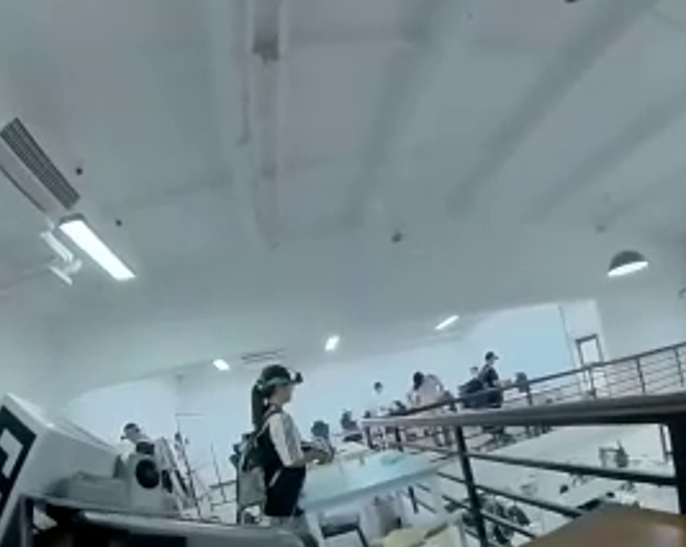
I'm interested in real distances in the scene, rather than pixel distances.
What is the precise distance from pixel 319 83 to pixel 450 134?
1.53 meters

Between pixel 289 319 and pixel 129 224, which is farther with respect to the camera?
pixel 289 319

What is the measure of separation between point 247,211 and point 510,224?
11.806ft

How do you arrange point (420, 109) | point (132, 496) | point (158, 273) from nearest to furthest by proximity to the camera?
point (132, 496), point (420, 109), point (158, 273)

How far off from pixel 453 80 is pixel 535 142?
142.9 centimetres

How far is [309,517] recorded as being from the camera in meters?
1.82

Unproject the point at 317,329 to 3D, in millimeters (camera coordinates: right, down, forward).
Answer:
(-347, 724, 5124)

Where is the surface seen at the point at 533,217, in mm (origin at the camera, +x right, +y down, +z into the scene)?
(2711, -943, 5357)

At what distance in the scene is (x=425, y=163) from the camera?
4.43 m

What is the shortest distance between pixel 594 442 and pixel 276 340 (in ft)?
16.28

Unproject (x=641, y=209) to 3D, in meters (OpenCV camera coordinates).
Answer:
(4.581, -1.313, 5.176)

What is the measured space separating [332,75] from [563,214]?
394.2 cm

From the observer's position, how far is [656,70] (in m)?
3.05

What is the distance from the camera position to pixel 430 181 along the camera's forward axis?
15.477 ft

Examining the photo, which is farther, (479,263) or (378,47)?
(479,263)

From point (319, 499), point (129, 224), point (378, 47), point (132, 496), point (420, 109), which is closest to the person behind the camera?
point (132, 496)

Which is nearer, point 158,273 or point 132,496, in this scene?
point 132,496

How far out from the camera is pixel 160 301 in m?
5.00

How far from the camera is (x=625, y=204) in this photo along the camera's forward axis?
16.644 ft

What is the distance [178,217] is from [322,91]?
199.1cm

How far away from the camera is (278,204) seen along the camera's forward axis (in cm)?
432.7

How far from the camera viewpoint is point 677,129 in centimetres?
362.7

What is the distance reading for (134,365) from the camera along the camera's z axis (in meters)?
4.83
